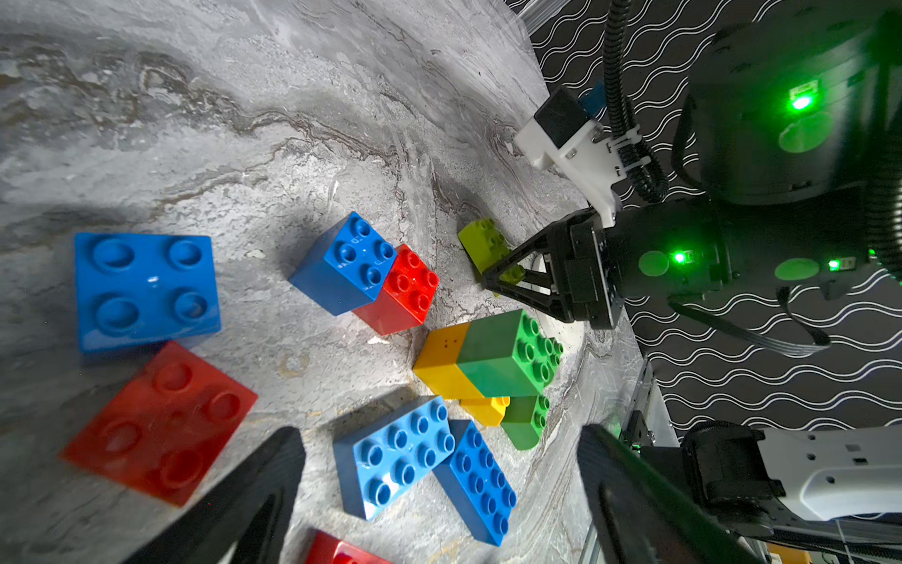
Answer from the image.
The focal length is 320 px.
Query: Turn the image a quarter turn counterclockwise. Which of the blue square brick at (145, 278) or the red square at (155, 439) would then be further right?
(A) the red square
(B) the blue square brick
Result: A
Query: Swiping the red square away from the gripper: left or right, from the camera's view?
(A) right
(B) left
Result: B
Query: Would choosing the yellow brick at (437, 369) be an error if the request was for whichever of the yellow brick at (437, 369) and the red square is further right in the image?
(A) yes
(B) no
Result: B
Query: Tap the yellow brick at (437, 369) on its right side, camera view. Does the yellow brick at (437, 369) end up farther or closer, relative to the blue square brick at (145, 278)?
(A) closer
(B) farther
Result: A
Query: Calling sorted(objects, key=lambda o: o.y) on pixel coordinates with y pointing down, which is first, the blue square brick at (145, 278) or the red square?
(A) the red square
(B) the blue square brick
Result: B
